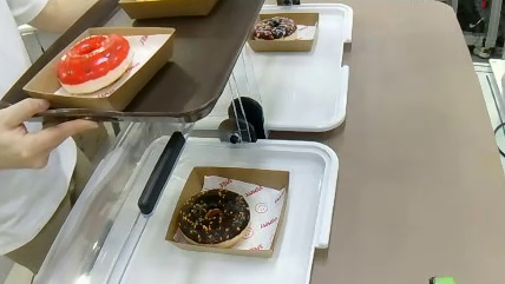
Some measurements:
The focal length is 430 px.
**Suppose an object were set at the exact midpoint of the red donut located at (97,60) and the chocolate donut located at (215,219). Would it show up right of the red donut located at (97,60) in the image?**
yes

**Once the picture is rotated 180 degrees, which would have the larger top-origin y pixel value, the red donut located at (97,60) or the chocolate donut located at (215,219)?**
the red donut

**Suppose the red donut located at (97,60) gets nudged to the left in the picture; would it end up more centred?**
no

